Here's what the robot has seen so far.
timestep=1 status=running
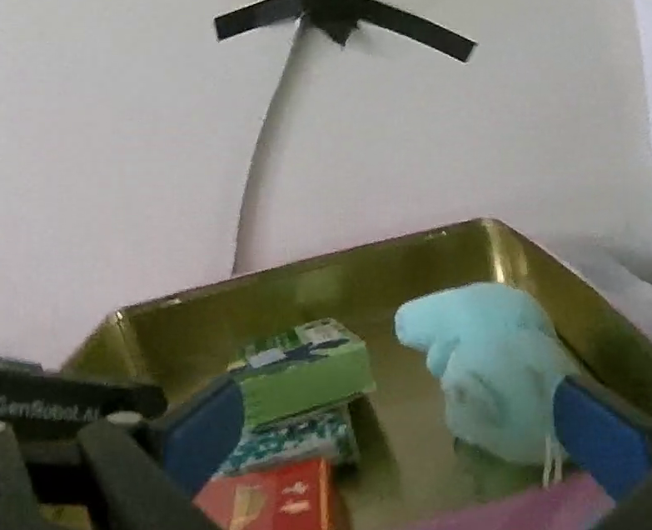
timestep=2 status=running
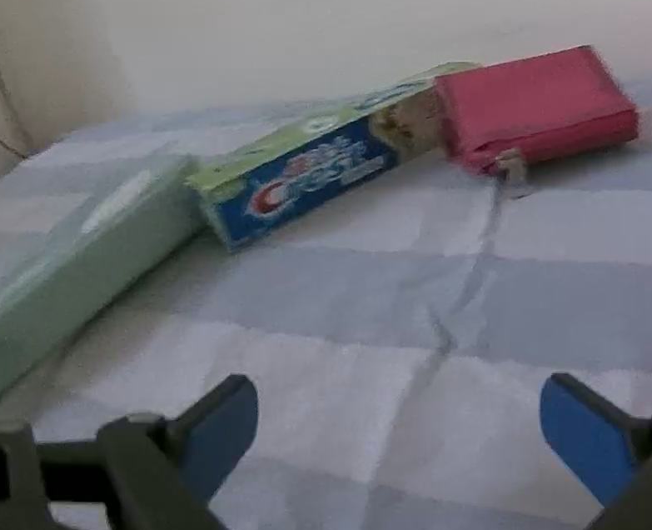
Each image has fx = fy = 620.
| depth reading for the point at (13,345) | 28 cm |
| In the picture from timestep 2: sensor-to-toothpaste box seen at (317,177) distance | 35 cm |
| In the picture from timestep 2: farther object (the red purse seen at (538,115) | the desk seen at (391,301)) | the red purse |
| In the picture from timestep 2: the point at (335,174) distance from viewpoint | 36 cm |
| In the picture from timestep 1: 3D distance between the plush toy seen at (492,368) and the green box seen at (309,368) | 11 cm |
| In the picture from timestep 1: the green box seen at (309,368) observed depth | 33 cm |
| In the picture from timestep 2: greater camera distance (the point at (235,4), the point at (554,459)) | the point at (235,4) |
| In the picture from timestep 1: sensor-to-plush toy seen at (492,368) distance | 26 cm |
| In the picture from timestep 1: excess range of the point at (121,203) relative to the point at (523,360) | 23 cm |
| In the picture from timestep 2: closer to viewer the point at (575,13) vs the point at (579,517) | the point at (579,517) |
